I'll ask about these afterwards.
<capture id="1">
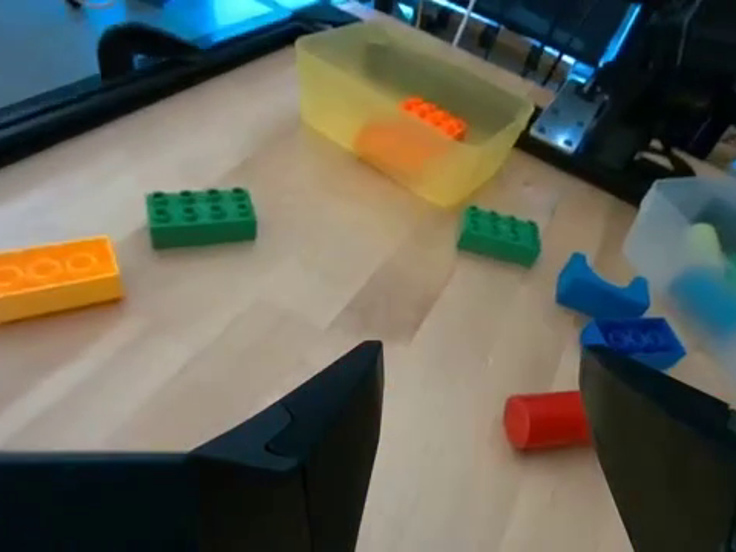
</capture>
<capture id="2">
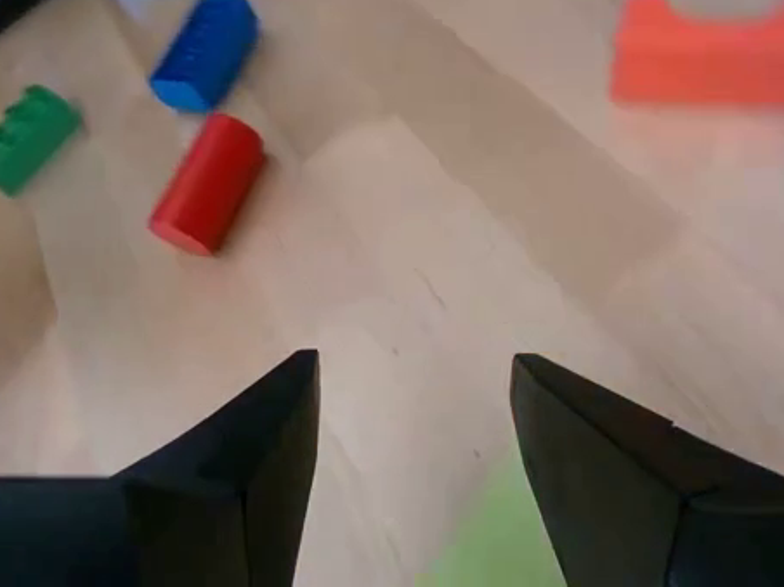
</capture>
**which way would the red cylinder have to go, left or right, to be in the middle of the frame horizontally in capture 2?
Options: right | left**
right

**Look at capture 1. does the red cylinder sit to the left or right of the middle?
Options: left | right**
right

